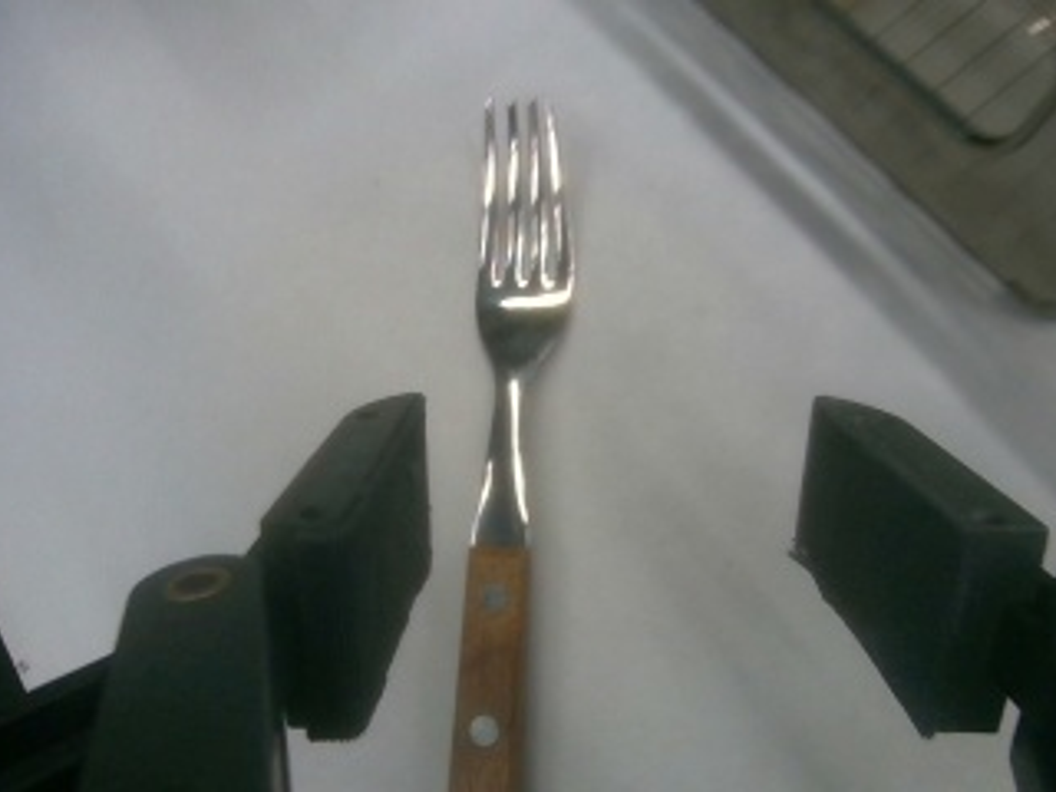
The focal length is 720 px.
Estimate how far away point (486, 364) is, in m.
0.177
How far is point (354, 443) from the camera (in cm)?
8.5
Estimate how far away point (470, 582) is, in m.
0.155
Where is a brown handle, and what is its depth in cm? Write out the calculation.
Position in the image: (480, 754)
Endpoints: (459, 667), (521, 672)
Apparent size = √((521 − 459)² + (672 − 667)²) = 62 px
True size ≈ 1.3 cm
Distance = focal length × true size / apparent size = 720 × 1.3 / 62 = 15.1 cm
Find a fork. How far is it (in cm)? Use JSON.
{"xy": [523, 235], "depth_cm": 18.3}
